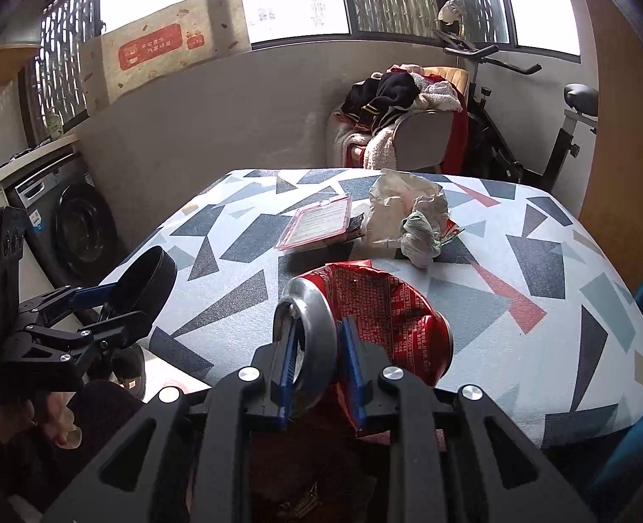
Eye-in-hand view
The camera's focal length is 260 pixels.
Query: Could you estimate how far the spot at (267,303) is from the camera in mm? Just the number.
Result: 306
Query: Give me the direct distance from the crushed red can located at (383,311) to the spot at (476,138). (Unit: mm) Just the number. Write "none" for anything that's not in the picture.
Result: 1243
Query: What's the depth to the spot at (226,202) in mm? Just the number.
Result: 578
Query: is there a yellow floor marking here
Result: no
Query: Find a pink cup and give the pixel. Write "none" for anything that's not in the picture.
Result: none
